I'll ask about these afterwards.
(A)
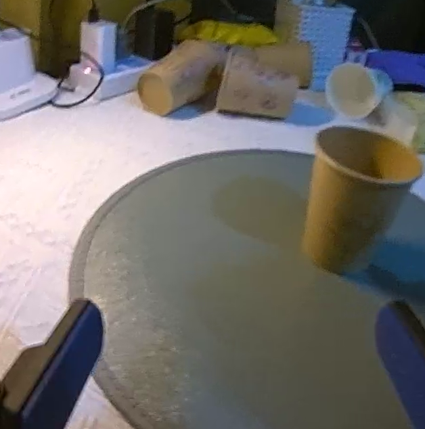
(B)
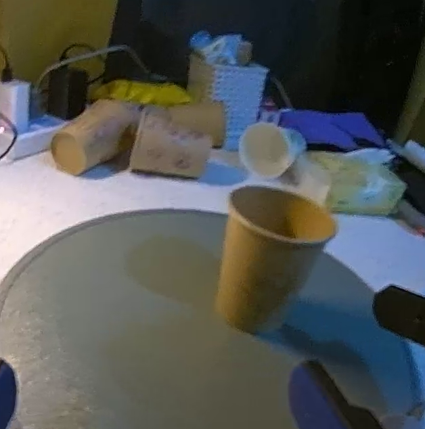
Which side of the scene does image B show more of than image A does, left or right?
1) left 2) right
2

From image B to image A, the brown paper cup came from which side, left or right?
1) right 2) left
2

